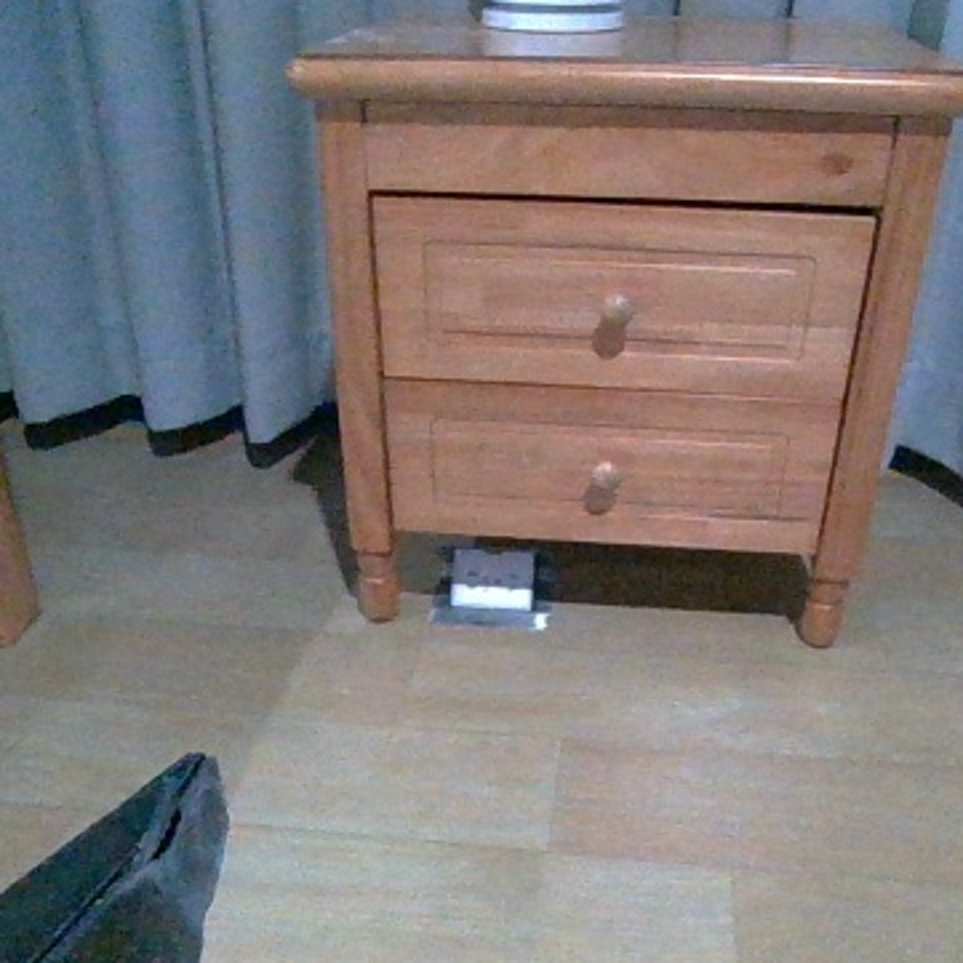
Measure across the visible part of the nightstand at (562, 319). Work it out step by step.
Actual size ≈ 43.0 cm
Endpoints: (334, 307), (904, 338)
Apparent size = √((904 - 334)² + (338 - 307)²) = 571 px
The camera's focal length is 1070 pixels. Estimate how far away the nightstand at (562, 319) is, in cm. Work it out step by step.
Depth = focal length · actual size / apparent size = 1070 · 43.0 / 571 = 80.6 cm
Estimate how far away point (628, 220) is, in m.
0.782
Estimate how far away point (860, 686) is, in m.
0.941
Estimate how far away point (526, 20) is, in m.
0.802
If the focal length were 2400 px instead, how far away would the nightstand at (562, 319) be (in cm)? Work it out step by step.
Depth = focal length · actual size / apparent size = 2400 · 43.0 / 571 = 180.7 cm
